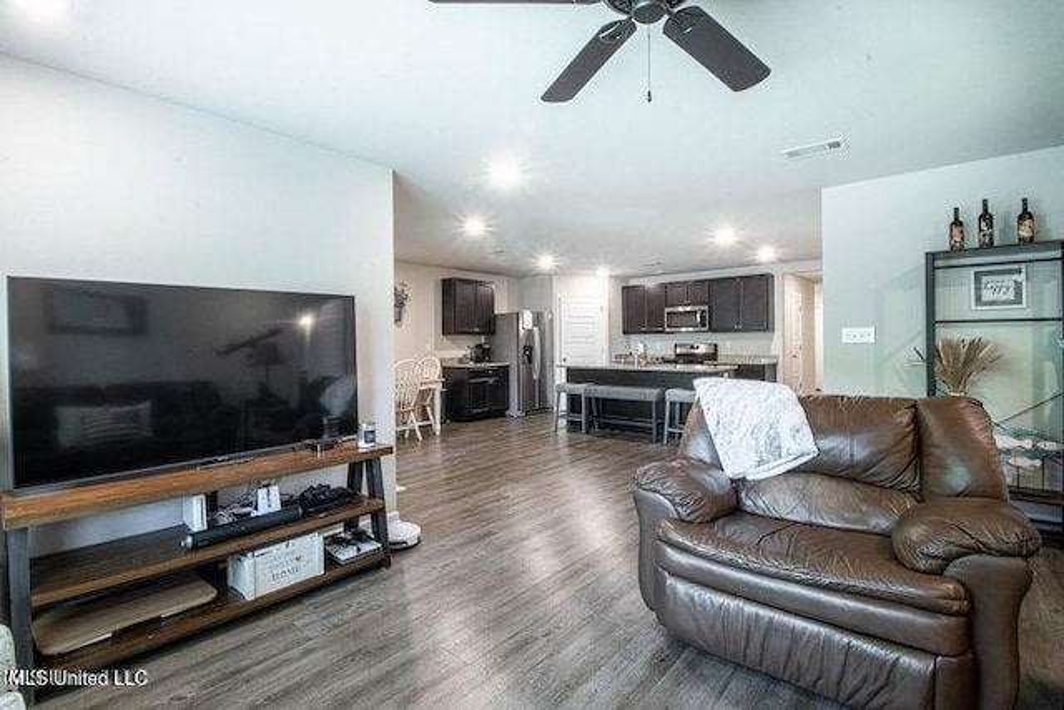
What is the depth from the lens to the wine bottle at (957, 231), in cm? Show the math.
Opposite edges: (956, 206), (956, 250)
Physical span across the line of sight ~ 28.7 cm
Span in the image = 250 - 206 = 44 px
Focal length ~ 510 px
Distance from the camera = focal length * physical span / span in the image = 510 * 28.7 / 44 = 332.7 cm
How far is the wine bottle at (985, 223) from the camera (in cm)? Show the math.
Opposite edges: (985, 198), (986, 247)
Physical span across the line of sight ~ 31.7 cm
Span in the image = sqrt((986 - 985)**2 + (247 - 198)**2) = 49 px
Distance from the camera = focal length * physical span / span in the image = 510 * 31.7 / 49 = 329.9 cm
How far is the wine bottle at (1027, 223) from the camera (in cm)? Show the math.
Opposite edges: (1024, 197), (1026, 243)
Physical span across the line of sight ~ 28.6 cm
Span in the image = sqrt((1026 - 1024)**2 + (243 - 197)**2) = 46 px
Distance from the camera = focal length * physical span / span in the image = 510 * 28.6 / 46 = 317.1 cm
